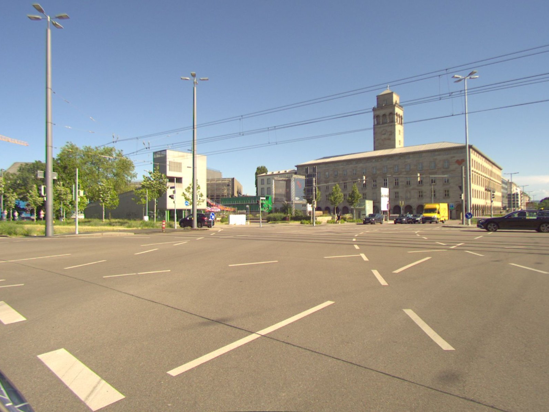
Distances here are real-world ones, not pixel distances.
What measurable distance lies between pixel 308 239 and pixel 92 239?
38.6 ft

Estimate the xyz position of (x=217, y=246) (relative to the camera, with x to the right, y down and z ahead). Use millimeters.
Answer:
(-2317, 1598, 13780)

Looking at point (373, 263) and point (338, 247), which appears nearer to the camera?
point (373, 263)

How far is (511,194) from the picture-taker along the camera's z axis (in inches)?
2742

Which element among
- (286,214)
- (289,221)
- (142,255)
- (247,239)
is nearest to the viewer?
(142,255)

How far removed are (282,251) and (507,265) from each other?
20.7 ft

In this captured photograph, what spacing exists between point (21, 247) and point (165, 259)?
9703 mm

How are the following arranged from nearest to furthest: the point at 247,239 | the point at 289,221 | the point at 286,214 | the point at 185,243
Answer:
the point at 185,243, the point at 247,239, the point at 289,221, the point at 286,214

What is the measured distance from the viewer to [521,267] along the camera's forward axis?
314 inches

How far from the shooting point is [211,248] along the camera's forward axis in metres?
13.2

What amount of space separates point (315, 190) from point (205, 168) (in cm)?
3212

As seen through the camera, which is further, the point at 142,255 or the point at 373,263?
the point at 142,255

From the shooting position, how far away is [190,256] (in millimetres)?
10841

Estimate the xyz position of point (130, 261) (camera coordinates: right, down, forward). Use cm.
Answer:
(-433, 161, 1018)

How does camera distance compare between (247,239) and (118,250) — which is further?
(247,239)

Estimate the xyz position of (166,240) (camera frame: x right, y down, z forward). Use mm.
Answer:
(-5491, 1718, 17321)

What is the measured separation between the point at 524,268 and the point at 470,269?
116 cm

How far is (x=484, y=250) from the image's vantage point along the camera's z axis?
11469 mm

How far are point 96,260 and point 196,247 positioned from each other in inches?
154

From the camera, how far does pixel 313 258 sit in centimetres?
999

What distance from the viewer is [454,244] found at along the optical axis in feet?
45.1

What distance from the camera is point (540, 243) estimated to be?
13747 millimetres

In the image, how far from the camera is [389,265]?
8671 millimetres
